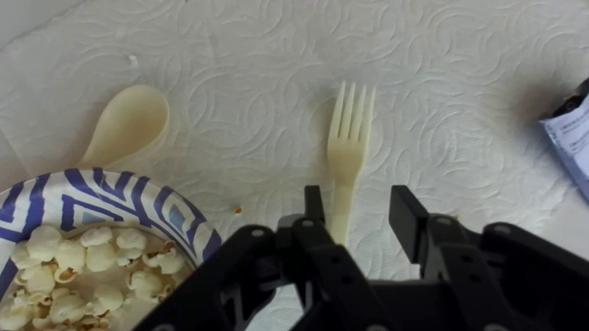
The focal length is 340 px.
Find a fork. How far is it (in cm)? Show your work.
Location: (352, 121)
Edges: (328, 160), (361, 165)
Apparent size = √((361 - 328)² + (165 - 160)²) = 33 px
Physical size ≈ 2.0 cm
Depth = focal length · physical size / apparent size = 340 · 2.0 / 33 = 20.6 cm
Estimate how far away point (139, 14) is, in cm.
21.3
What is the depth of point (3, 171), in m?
0.19
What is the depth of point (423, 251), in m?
0.14
